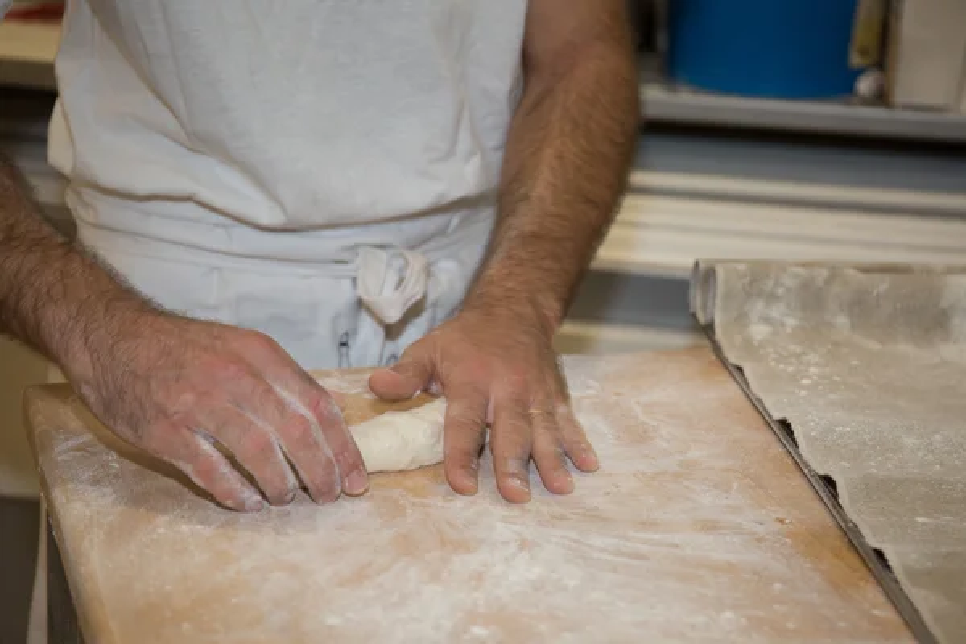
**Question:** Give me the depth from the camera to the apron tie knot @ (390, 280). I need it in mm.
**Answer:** approximately 1229 mm

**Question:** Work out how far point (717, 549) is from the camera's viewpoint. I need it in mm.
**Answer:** approximately 990 mm

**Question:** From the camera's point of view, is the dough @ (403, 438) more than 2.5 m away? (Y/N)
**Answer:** N

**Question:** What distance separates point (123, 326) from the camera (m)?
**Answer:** approximately 1.065 m

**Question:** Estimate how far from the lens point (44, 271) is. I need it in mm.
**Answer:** approximately 1110 mm

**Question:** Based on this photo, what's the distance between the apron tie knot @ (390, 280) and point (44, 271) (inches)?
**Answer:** approximately 9.6 in

